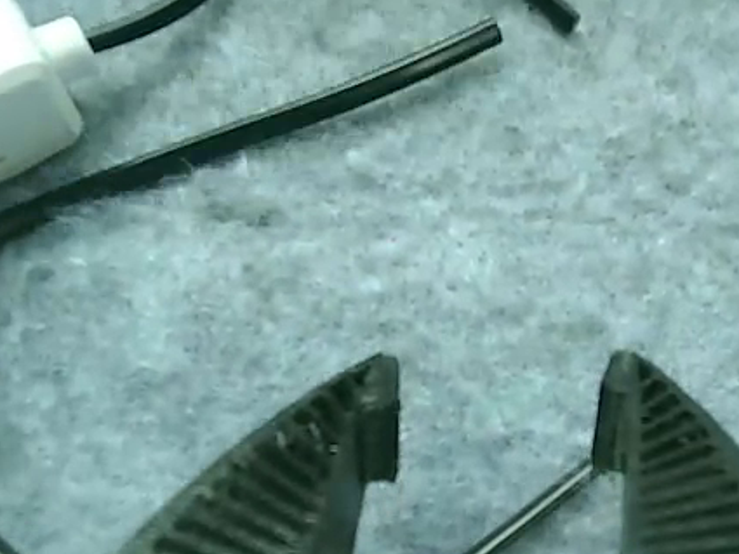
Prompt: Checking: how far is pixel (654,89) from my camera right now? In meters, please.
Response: Around 0.149 meters

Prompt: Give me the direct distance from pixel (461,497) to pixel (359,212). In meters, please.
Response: Around 0.055 meters

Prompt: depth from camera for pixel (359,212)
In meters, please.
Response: Around 0.149 meters

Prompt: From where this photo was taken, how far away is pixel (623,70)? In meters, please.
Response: Around 0.151 meters

